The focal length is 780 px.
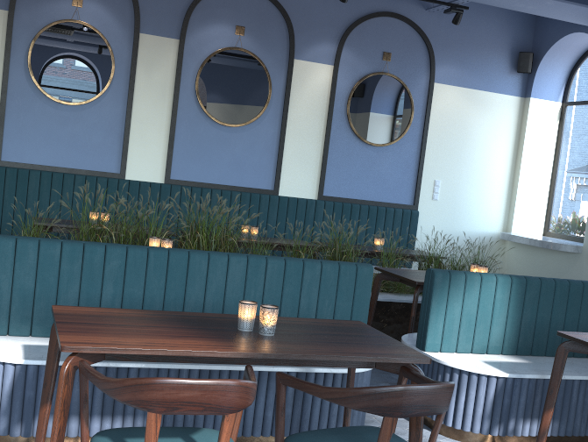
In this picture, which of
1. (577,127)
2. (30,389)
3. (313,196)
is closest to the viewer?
(30,389)

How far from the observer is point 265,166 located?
28.5 feet

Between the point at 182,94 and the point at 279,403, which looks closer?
the point at 279,403

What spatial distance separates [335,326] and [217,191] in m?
5.08

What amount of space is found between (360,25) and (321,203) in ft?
6.79

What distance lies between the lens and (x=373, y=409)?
254 cm

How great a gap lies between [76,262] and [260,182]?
4852mm

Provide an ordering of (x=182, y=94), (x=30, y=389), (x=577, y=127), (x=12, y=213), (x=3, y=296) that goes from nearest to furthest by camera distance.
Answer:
(x=30, y=389), (x=3, y=296), (x=12, y=213), (x=182, y=94), (x=577, y=127)

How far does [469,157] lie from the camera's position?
9568 millimetres

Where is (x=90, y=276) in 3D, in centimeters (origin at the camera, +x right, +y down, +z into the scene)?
(-104, 29, 397)

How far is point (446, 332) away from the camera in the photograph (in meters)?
4.72

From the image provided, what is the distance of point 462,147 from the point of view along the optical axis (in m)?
9.52

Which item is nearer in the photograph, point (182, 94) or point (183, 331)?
point (183, 331)

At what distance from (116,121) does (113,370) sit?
488 centimetres

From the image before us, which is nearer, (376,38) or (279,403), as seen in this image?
(279,403)

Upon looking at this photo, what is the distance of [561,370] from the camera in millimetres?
4154

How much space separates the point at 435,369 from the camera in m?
4.61

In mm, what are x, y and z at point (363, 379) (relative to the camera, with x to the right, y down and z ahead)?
(373, 853, 4187)

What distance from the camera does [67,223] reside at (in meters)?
6.80

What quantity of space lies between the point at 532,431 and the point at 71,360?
2.92 meters

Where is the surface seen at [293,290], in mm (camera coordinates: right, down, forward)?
(-5, 391, 4353)

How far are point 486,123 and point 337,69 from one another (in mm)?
2080

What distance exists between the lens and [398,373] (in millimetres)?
3170
